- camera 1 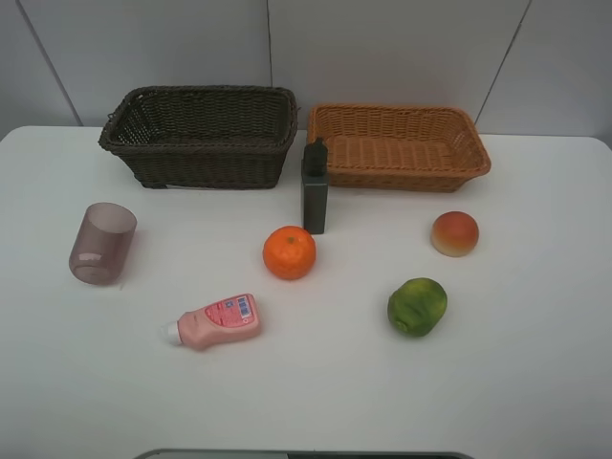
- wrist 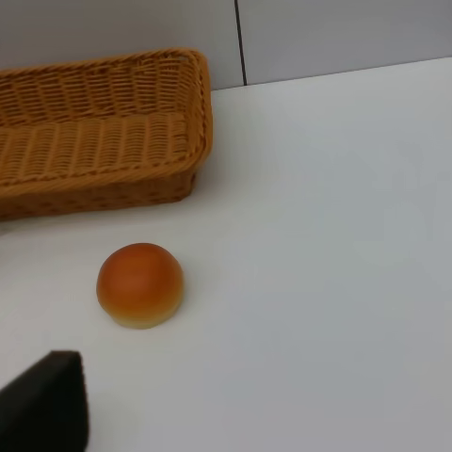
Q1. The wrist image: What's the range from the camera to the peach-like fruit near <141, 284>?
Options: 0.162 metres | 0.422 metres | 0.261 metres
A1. 0.422 metres

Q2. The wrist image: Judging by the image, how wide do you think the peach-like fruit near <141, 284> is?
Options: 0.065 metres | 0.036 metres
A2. 0.065 metres

